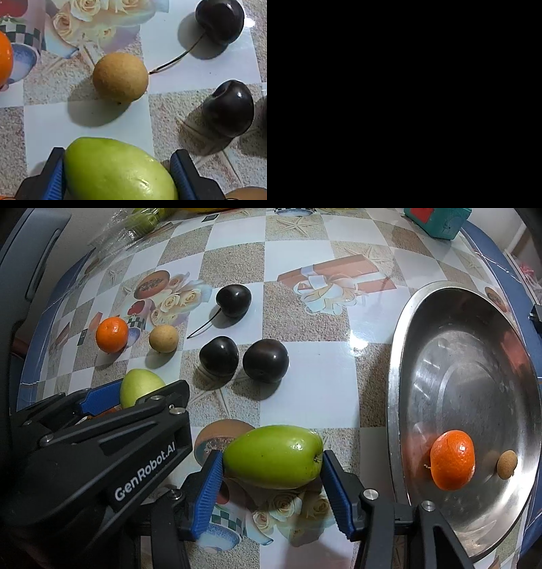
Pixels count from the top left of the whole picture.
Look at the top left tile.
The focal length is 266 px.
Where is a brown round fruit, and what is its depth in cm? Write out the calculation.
Position in the image: (119, 78)
Edges: (93, 70), (147, 85)
Span in pixels = √((147 - 93)² + (85 - 70)²) = 56 px
Physical span ≈ 2.6 cm
Distance = focal length × physical span / span in pixels = 266 × 2.6 / 56 = 12.3 cm
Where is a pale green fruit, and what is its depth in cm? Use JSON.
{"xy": [121, 189], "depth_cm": 9.3}
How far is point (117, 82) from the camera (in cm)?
11.6
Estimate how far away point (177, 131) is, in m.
0.131
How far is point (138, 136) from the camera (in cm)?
13.1
